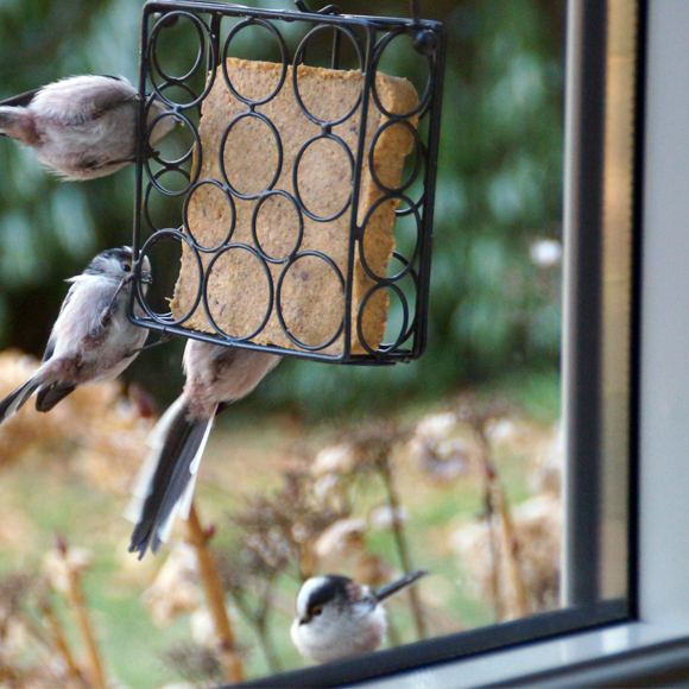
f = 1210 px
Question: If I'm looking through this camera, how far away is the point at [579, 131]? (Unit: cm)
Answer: 84.6cm

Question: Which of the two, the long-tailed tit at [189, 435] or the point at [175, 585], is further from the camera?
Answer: the point at [175, 585]

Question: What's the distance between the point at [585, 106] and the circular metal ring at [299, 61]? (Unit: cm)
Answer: 34.8cm

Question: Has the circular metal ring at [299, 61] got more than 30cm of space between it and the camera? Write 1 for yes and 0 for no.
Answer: 1

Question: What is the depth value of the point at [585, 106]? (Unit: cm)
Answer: 84.0cm

